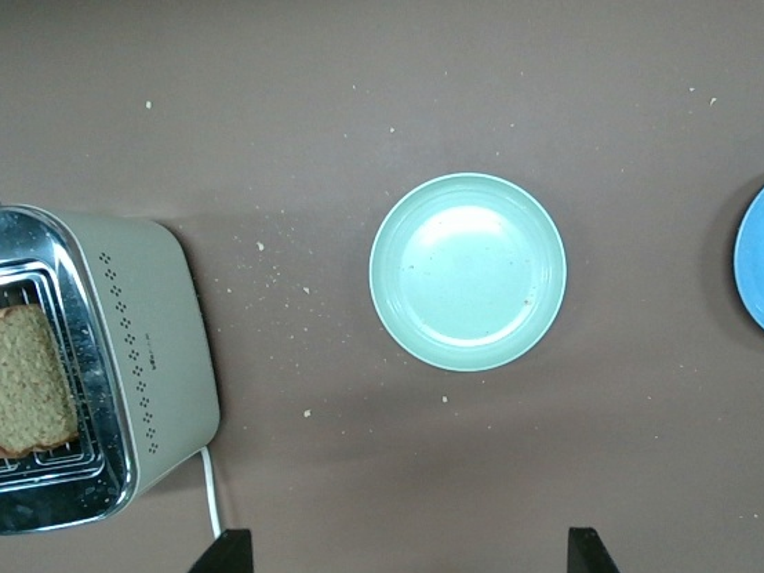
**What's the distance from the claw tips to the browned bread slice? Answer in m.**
approximately 0.378 m

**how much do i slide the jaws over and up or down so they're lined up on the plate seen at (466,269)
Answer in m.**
0.031 m right and 0.097 m up

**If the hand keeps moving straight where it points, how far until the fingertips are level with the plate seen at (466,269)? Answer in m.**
approximately 0.399 m

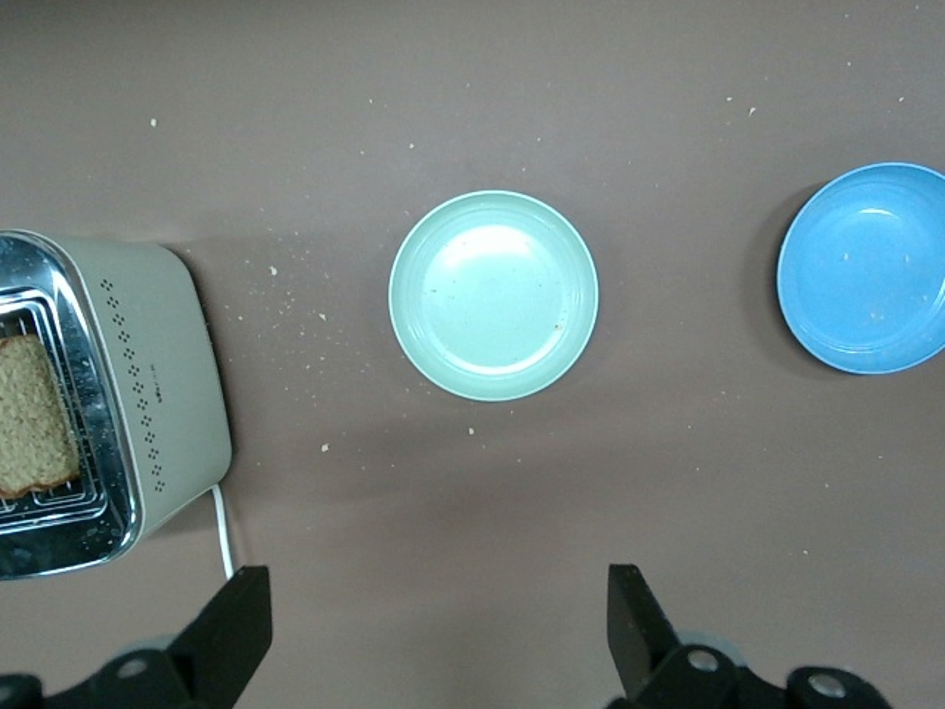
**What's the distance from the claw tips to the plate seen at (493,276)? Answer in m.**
approximately 0.416 m

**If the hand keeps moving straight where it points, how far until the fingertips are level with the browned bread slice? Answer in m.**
approximately 0.238 m

